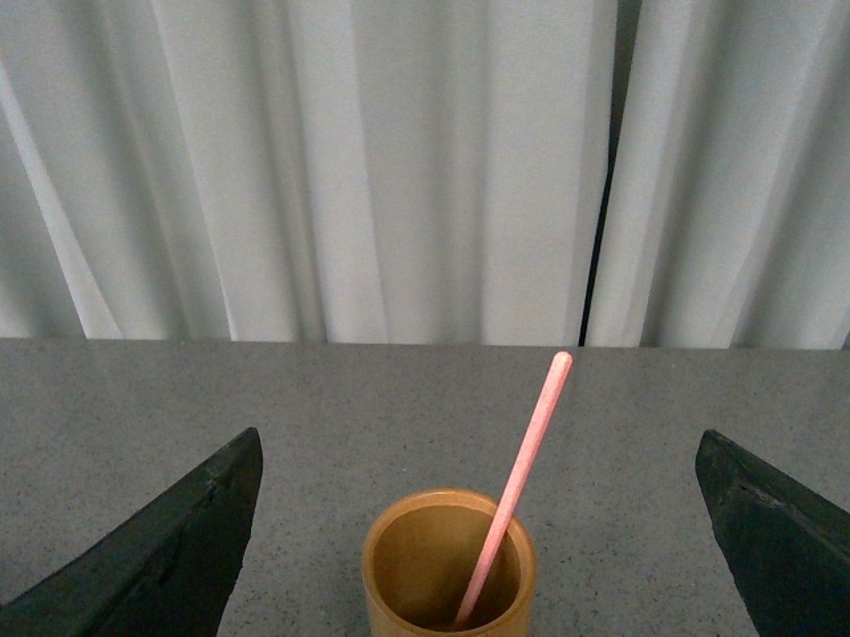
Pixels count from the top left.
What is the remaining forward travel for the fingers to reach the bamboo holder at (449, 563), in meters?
0.117 meters

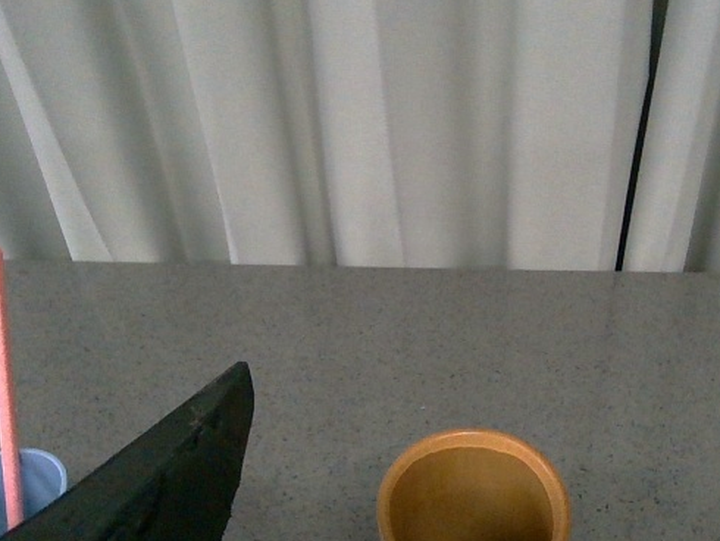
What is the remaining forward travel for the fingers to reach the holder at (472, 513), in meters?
0.117 meters

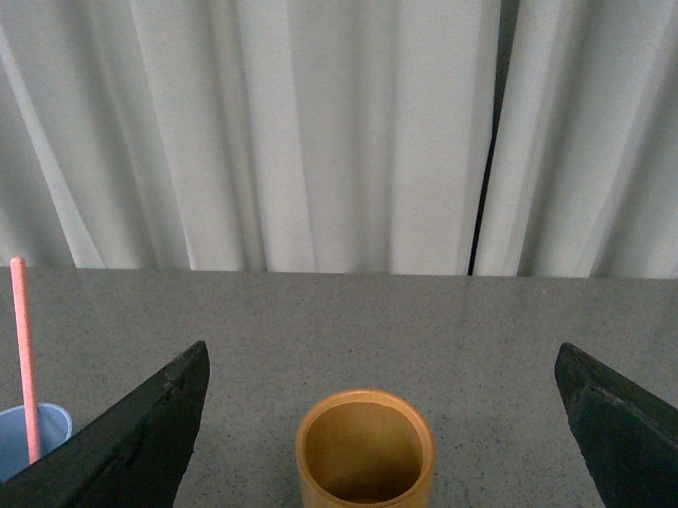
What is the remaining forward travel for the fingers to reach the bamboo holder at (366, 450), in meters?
0.117 meters

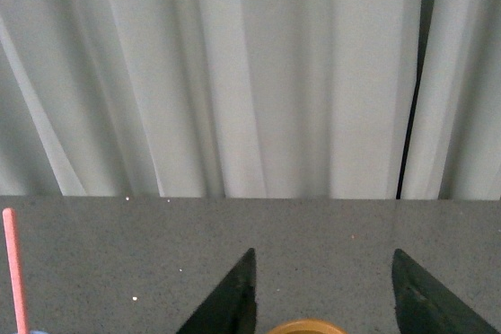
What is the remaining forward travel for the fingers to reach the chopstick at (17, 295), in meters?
0.127 meters

